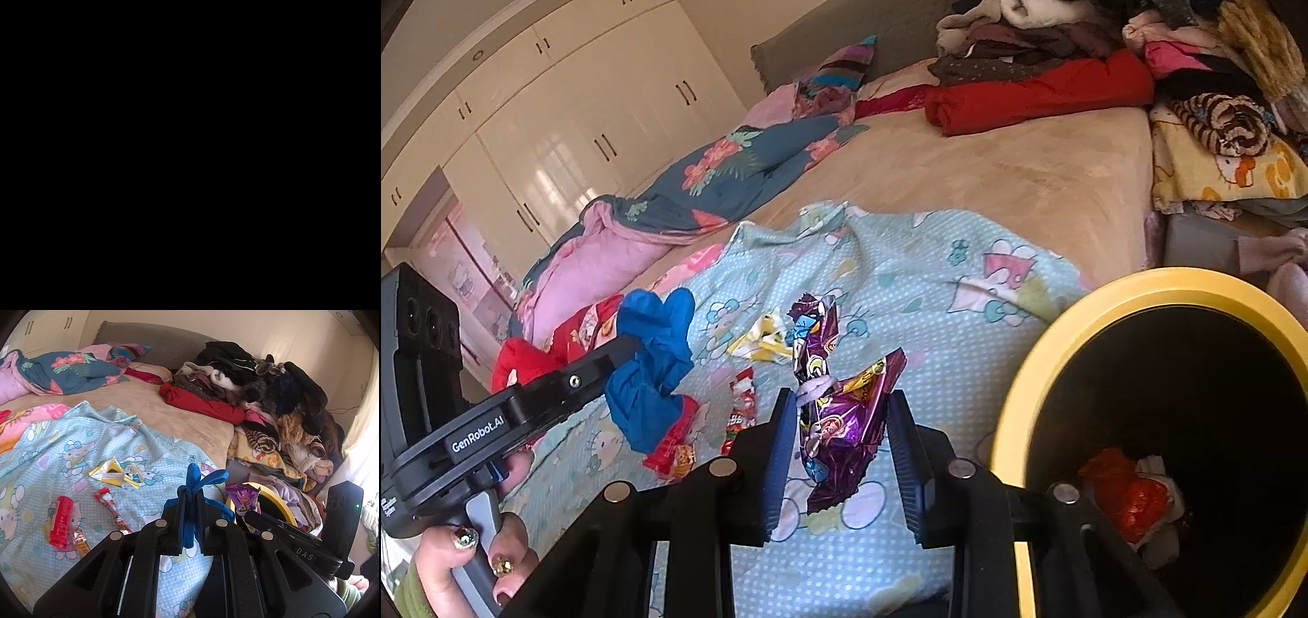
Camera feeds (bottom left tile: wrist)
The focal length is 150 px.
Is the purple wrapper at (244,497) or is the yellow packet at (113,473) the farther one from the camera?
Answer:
The yellow packet.
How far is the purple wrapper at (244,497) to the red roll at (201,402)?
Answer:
28 inches.
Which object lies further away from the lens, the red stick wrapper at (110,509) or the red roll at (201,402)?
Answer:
The red roll.
